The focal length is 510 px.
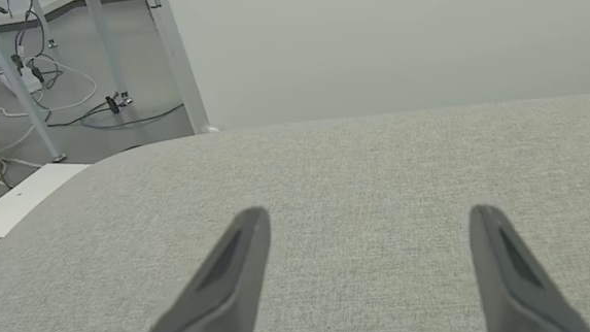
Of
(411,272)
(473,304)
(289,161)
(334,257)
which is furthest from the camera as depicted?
(289,161)

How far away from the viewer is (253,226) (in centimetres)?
9.8

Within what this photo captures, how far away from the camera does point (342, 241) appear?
0.968ft

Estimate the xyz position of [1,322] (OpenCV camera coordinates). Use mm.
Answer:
(-179, 96, 319)

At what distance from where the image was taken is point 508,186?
0.30 meters

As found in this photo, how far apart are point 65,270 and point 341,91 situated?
1.485ft

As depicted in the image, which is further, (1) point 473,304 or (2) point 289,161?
(2) point 289,161

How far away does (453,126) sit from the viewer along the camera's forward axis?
1.299 feet

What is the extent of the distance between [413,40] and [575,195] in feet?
1.31

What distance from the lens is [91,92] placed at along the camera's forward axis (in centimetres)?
186.0

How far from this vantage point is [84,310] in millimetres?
305

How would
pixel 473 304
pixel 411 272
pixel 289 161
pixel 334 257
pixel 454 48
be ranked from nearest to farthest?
pixel 473 304, pixel 411 272, pixel 334 257, pixel 289 161, pixel 454 48

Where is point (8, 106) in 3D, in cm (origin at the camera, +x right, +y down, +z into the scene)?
(-100.6, -20.9, 188.7)

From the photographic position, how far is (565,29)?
0.58 meters

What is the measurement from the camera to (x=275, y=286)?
27.8 cm

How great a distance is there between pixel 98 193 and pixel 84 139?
118.9cm

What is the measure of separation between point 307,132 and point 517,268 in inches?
14.53

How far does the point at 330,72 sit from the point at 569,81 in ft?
1.03

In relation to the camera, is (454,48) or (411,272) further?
(454,48)

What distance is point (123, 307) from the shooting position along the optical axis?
29.8cm

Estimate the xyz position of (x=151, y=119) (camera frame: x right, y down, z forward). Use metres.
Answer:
(-0.422, -0.141, 1.564)

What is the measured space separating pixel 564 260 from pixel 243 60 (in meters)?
0.55
